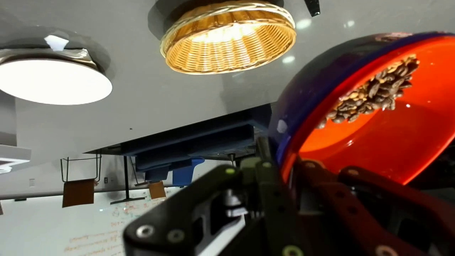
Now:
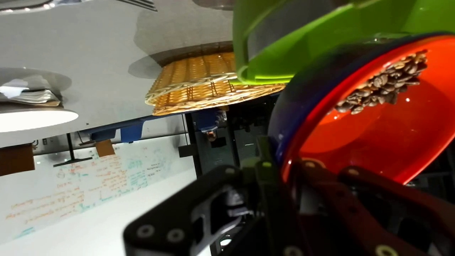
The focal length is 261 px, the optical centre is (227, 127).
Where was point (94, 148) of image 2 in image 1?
[148, 190]
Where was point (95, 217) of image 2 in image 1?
out of view
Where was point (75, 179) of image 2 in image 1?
[127, 219]
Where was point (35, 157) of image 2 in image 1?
[95, 193]
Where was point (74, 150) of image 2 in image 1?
[130, 191]
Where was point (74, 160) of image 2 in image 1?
[129, 199]
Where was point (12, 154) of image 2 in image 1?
[77, 187]
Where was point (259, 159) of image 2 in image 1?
on the gripper
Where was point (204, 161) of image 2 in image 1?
hidden
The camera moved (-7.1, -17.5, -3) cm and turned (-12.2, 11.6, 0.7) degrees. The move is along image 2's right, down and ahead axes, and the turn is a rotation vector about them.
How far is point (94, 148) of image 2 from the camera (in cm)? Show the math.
Match in image 1: (148, 190)
Lens distortion: small
Corrected for the turn = (148, 190) rotated by (12.2, -11.6, -0.7) degrees = (89, 137)
Disparity in y = 137 - 148 = -11 px
Pixels from centre = 137 - 127 = 10 px
Depth = (focal length * move down - pixels from centre * move ahead) / disparity = (261 * (-17.5) - 10 * (-3)) / (-11) = (-4567.5 - (-30)) / (-11) = -4537.5 / (-11) = 412.5 cm
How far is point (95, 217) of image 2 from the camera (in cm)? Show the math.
Match in image 1: out of view, so can't triangulate
Depth by eye ≈ 397.8 cm
